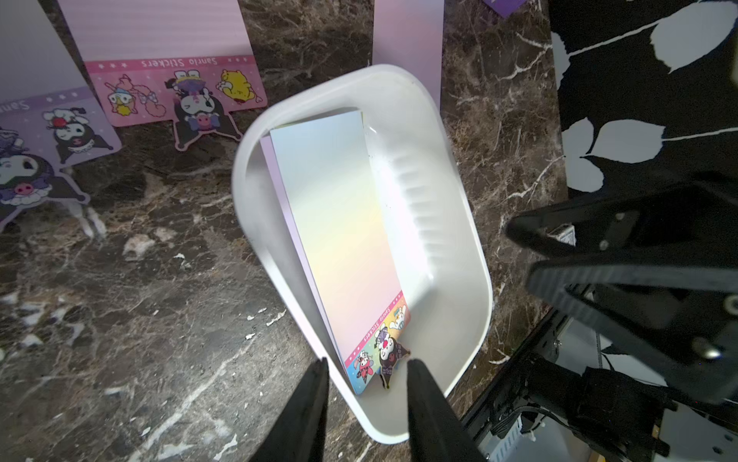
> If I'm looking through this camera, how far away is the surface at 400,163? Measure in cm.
It's roughly 25.3 centimetres from the lens.
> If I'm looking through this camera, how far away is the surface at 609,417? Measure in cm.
It's roughly 29.3 centimetres from the lens.
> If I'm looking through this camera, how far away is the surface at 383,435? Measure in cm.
It's roughly 18.6 centimetres from the lens.
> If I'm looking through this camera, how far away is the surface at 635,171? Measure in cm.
It's roughly 46.0 centimetres from the lens.
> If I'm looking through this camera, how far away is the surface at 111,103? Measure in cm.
It's roughly 15.1 centimetres from the lens.
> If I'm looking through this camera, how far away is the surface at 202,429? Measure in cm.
It's roughly 18.2 centimetres from the lens.
